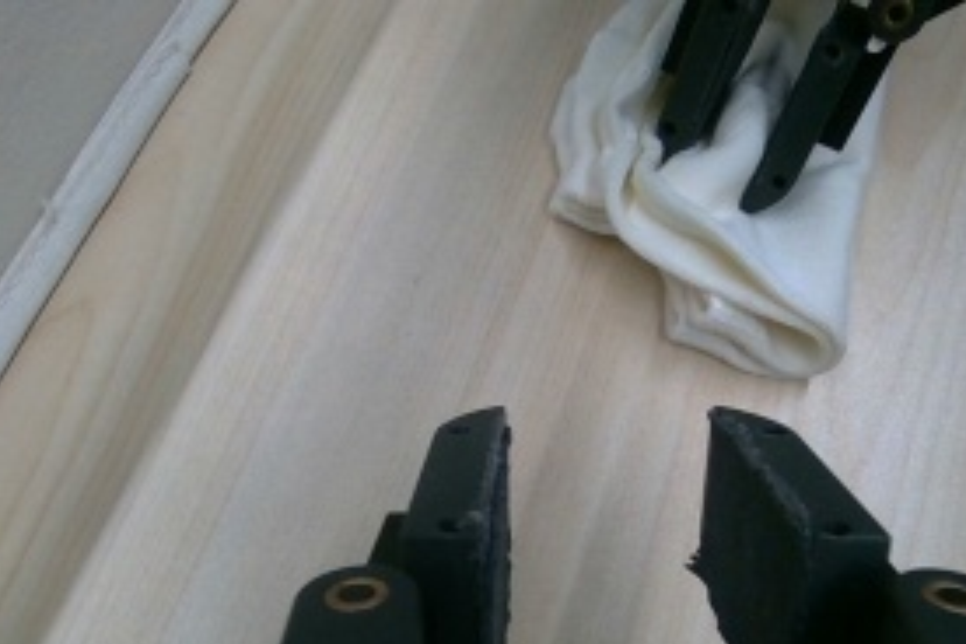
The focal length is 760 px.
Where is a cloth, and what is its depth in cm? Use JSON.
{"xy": [757, 271], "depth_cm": 15.3}
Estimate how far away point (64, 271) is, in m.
0.167
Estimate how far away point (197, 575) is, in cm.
14.7
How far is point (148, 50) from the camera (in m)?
0.175
